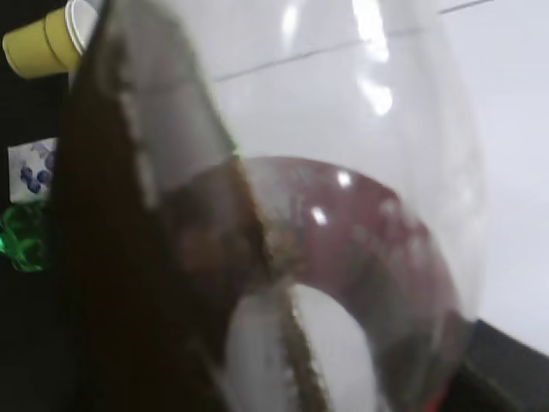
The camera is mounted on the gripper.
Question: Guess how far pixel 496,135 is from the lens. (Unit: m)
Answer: 0.490 meters

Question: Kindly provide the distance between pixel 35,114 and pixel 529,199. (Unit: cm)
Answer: 53.3 centimeters

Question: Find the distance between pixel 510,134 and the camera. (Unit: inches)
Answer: 19.2 inches

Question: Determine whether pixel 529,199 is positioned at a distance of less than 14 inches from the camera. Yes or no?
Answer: no

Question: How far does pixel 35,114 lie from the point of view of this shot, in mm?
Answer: 441 millimeters

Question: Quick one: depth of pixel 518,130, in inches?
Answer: 19.1 inches

